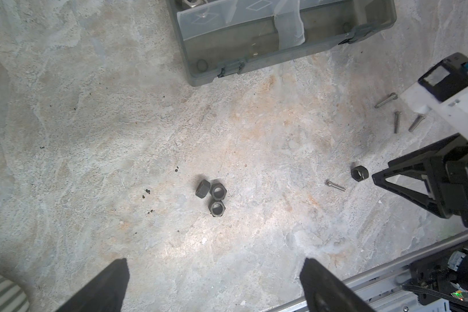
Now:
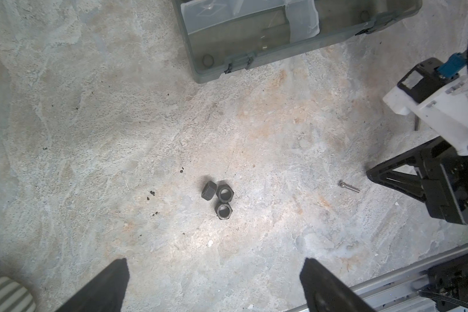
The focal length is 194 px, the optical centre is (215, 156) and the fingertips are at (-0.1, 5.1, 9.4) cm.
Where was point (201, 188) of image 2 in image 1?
[195, 187]
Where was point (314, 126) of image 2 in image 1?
[302, 128]
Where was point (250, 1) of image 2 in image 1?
[242, 11]
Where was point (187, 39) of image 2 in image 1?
[183, 45]
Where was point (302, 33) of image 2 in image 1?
[289, 41]
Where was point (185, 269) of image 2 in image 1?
[180, 266]
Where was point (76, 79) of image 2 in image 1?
[74, 80]
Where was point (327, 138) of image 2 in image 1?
[314, 140]
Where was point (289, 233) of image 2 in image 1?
[280, 230]
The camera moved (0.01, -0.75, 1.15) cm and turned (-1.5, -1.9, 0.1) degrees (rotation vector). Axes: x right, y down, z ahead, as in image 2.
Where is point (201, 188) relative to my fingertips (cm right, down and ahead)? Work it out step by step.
Match in image 1: (195, 187)
Lens distortion: small
With the camera's turn undone = (195, 187) rotated by (1.5, 1.9, -0.1) degrees = (202, 182)
Parallax in y = 182 − 188 = -6 px, too small to triangulate
Estimated depth ≈ 26.2 cm
Right of the camera ≈ -1.9 cm
Down from the camera ≈ 4.1 cm
From the fingertips = (right, down, depth) − fingertips = (-1.9, 4.1, 26.2) − (-0.1, 5.1, 9.4) = (-1.8, -1.0, 16.8) cm
Is that point where the fingertips would close? no
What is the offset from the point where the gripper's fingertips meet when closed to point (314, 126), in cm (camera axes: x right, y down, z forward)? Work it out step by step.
Match in image 1: (302, 128)
Lens distortion: small
With the camera's turn undone = (302, 128) rotated by (1.5, 1.9, -0.1) degrees = (310, 122)
Parallax in x = 310 − 314 = -4 px, too small to triangulate
Estimated depth ≈ 28.1 cm
Right of the camera ≈ 14.4 cm
Down from the camera ≈ -4.1 cm
From the fingertips = (right, down, depth) − fingertips = (14.4, -4.1, 28.1) − (-0.1, 5.1, 9.4) = (14.5, -9.2, 18.7) cm
Is that point where the fingertips would close? no
